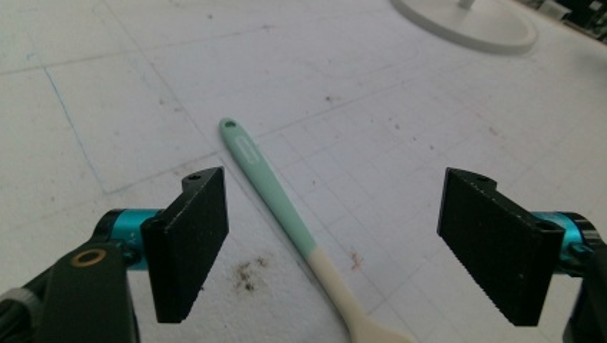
Along the viewing axis, the spot at pixel [497, 17] lies beyond the spot at pixel [163, 162] by 25.1 cm.
Along the viewing axis, the spot at pixel [590, 112] lies beyond the spot at pixel [19, 16] by 8.0 cm.
Along the viewing axis, the spot at pixel [543, 47] lies beyond the spot at pixel [269, 107] by 19.1 cm.
